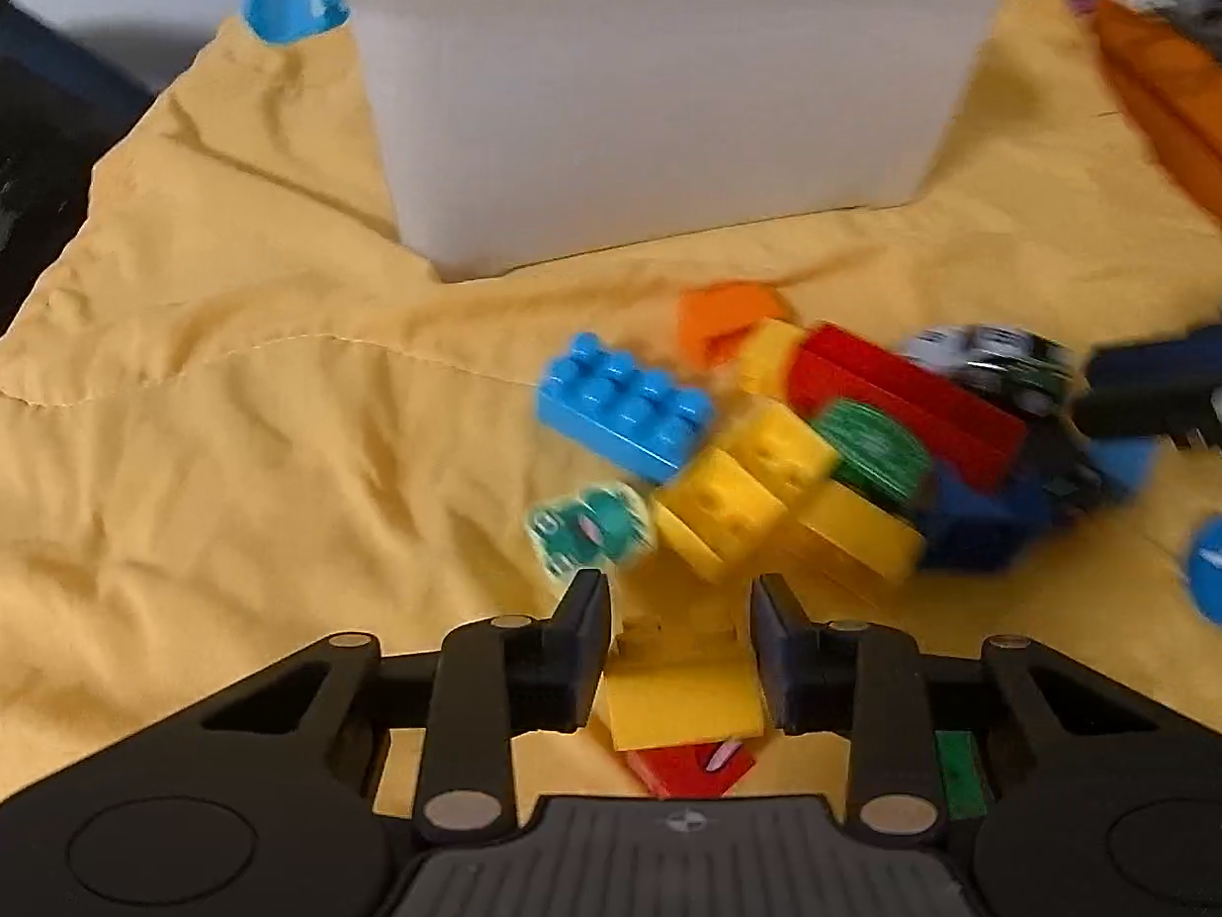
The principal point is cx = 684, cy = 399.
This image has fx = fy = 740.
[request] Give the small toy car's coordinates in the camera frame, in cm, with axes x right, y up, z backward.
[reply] (10.0, 2.3, -22.6)
